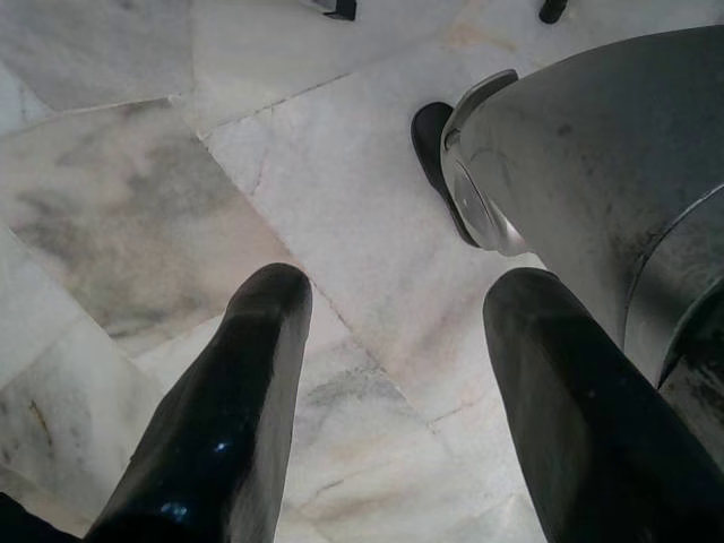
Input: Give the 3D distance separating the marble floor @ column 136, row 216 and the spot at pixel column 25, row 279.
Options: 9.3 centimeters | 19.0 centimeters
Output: 19.0 centimeters
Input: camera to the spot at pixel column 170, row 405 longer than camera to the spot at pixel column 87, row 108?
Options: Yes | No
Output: No
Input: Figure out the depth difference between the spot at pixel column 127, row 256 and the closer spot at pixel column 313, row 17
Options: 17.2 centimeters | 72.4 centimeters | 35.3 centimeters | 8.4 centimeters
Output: 8.4 centimeters
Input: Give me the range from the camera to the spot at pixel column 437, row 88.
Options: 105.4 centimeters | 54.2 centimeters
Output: 54.2 centimeters
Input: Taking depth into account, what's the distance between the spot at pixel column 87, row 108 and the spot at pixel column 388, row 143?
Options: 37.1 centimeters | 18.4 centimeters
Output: 37.1 centimeters
